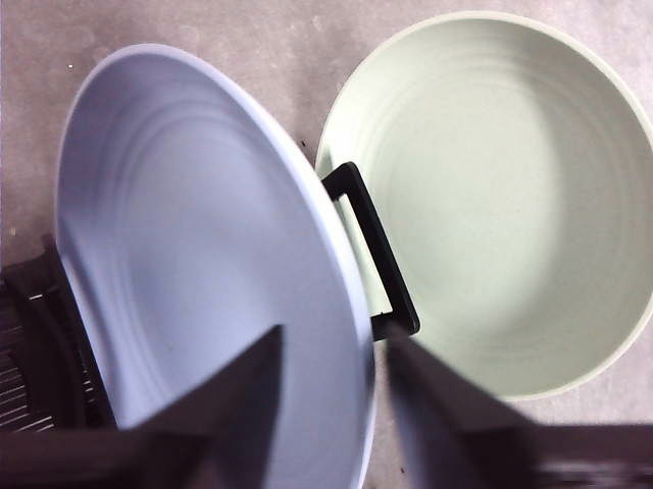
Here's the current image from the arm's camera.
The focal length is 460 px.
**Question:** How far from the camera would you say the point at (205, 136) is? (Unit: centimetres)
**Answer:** 16.2 cm

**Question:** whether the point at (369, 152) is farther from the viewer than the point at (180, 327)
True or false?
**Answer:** True

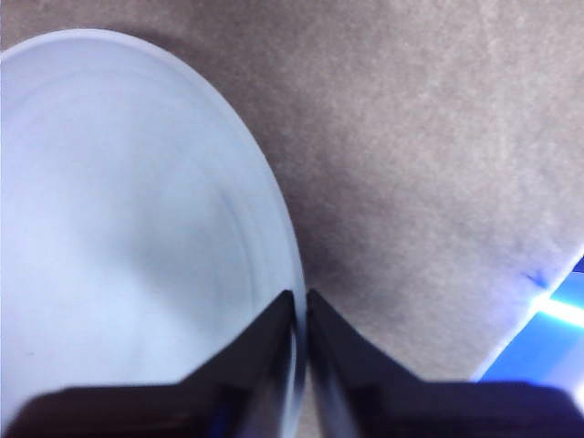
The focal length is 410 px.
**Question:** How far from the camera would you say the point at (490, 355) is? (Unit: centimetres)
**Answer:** 16.1 cm

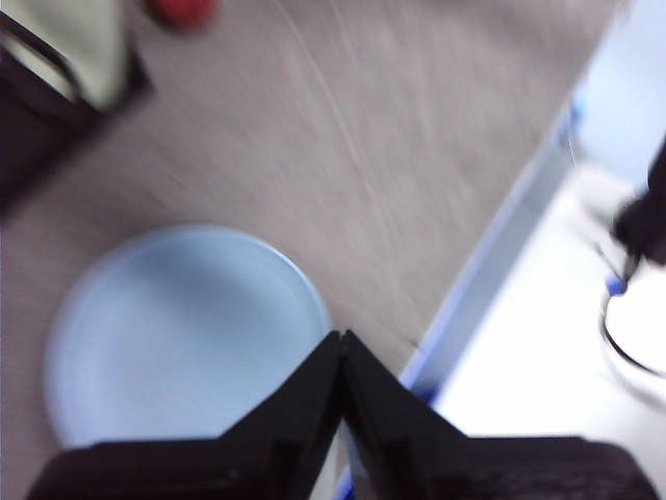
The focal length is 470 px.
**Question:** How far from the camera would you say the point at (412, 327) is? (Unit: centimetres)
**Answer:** 37.6 cm

